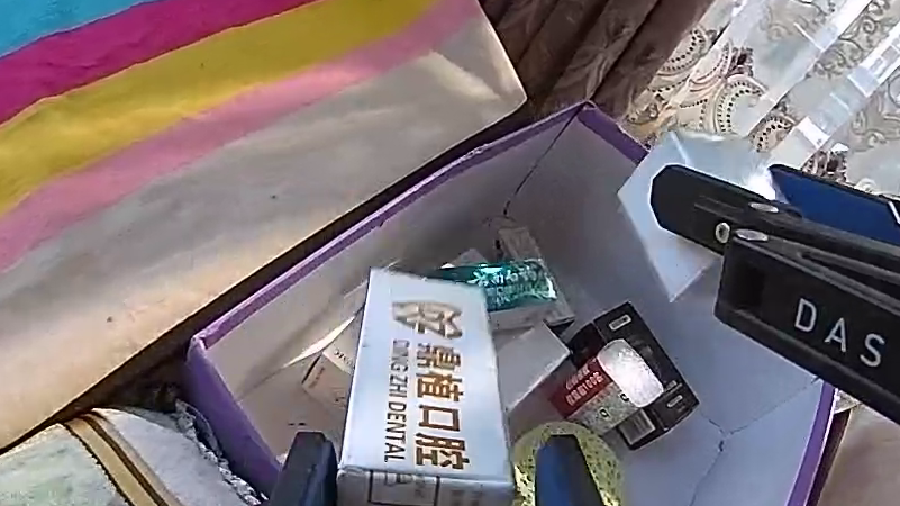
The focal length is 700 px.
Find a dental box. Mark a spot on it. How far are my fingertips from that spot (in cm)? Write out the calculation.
Where the fingertips would meet: pixel (429, 451), depth ≈ 13.1 cm
Dental box: pixel (427, 405), depth ≈ 11.9 cm
Ahead = object depth - fingertip depth = 11.9 - 13.1 = -1.2 cm
Right of the fingertips ≈ 0.0 cm
Down from the fingertips ≈ -1.2 cm
Straight-line distance = √(ahead² + right² + down²) = √((-1.2)² + 0.0² + (-1.2)²) = 1.7 cm
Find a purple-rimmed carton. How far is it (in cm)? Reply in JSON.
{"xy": [219, 405], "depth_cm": 22.7}
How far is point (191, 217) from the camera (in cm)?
26.7
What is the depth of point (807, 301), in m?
0.111
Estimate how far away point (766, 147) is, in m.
1.026
